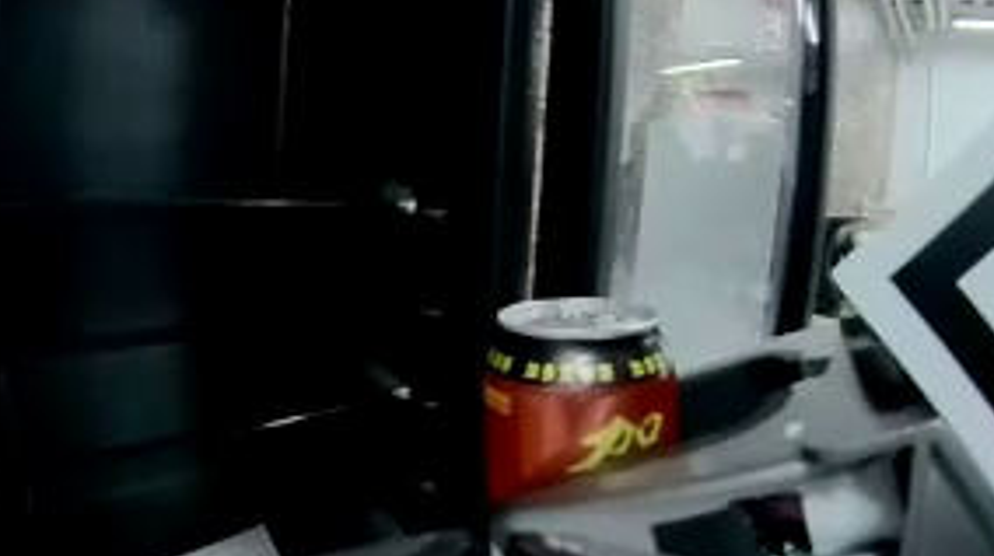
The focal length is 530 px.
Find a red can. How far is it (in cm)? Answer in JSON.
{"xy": [579, 400], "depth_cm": 14.5}
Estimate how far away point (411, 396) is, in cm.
39.6
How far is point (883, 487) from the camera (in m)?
0.087
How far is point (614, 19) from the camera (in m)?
0.265
